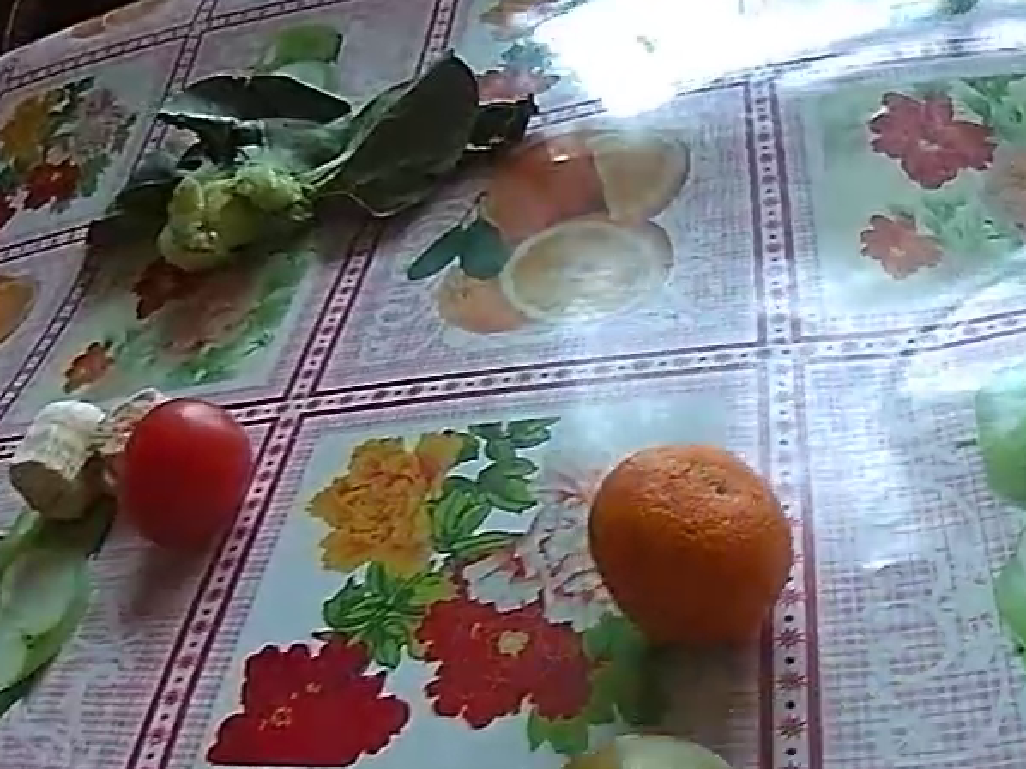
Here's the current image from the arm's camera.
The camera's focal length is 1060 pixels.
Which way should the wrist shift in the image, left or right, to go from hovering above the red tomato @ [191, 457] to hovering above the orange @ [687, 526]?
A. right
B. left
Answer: A. right
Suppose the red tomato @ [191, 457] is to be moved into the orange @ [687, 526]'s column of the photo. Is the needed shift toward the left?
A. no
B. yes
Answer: A. no
